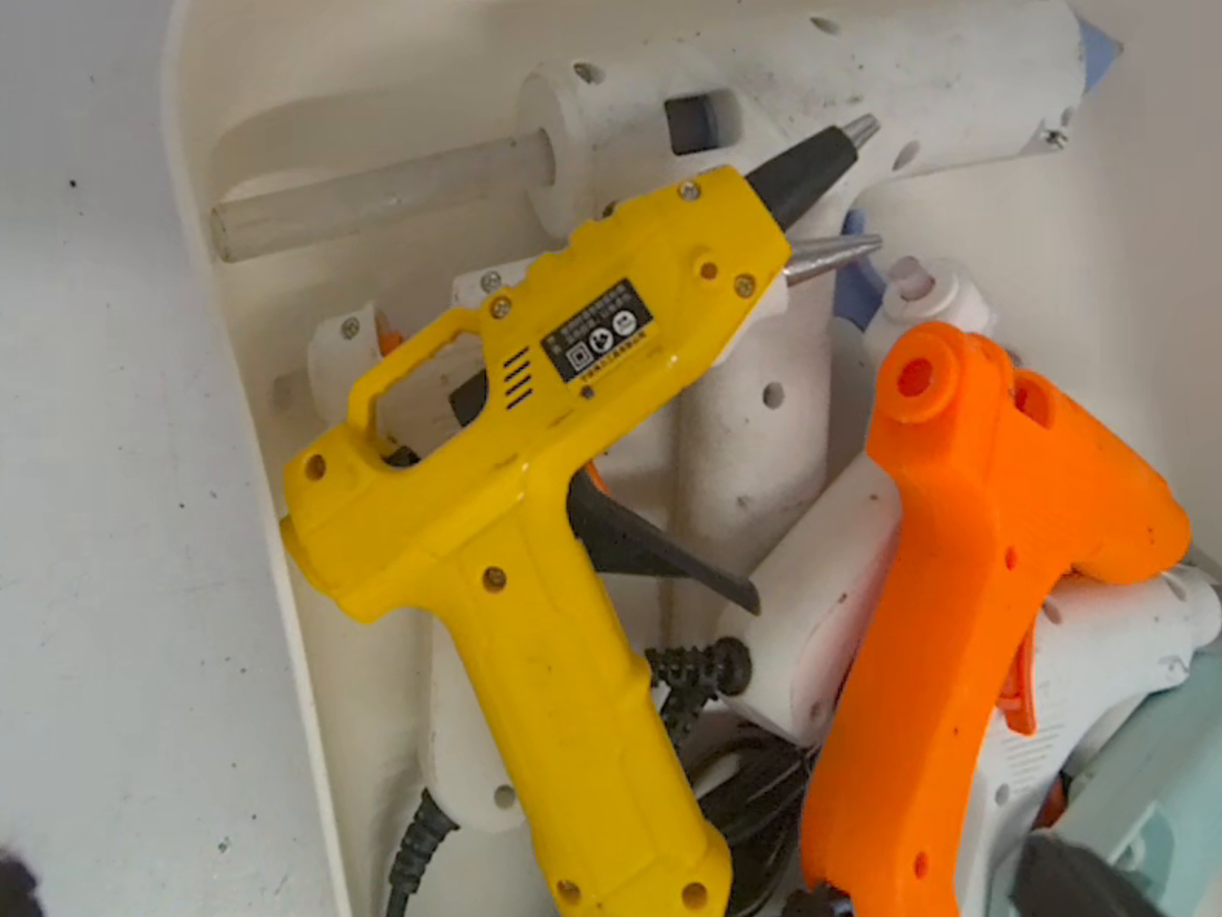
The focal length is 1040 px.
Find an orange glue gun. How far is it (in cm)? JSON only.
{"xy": [1032, 499], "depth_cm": 21.0}
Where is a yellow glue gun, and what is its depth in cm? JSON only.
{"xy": [446, 538], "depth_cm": 19.0}
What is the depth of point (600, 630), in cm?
19.1
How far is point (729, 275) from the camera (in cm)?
19.0
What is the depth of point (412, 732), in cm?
23.9
